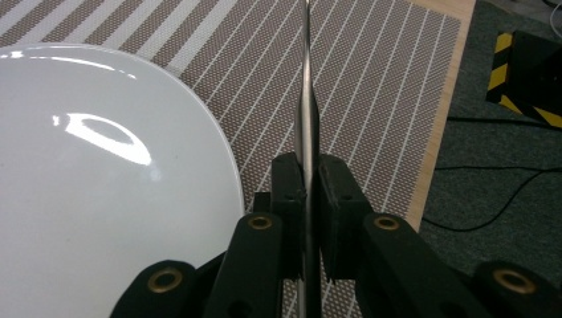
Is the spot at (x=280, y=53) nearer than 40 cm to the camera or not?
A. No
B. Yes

B

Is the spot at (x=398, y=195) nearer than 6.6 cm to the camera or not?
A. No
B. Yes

A

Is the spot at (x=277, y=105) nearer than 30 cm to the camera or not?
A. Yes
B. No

A

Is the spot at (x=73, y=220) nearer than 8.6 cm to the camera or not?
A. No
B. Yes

A

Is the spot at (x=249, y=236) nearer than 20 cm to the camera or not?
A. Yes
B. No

A

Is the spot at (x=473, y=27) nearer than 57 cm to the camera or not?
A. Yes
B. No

B

